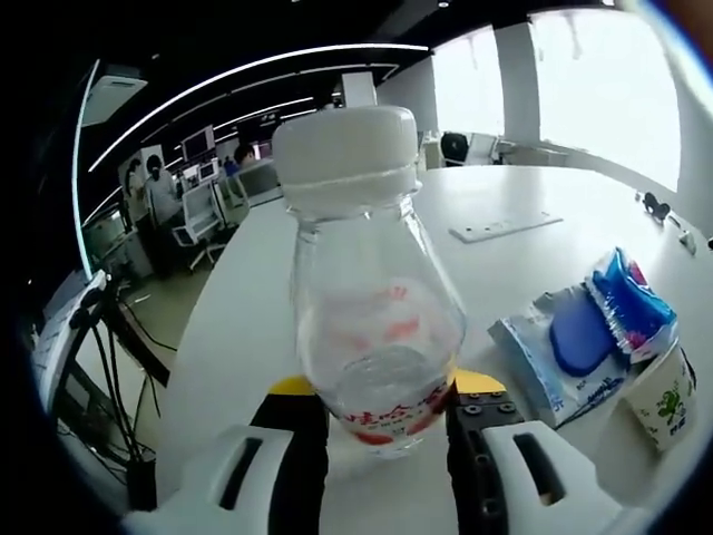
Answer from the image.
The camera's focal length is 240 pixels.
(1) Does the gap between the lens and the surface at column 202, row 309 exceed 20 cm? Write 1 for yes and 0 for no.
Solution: 1
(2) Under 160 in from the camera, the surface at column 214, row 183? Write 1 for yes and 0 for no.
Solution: 1
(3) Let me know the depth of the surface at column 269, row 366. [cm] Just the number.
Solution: 19.9
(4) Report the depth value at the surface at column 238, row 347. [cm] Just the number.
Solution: 22.0
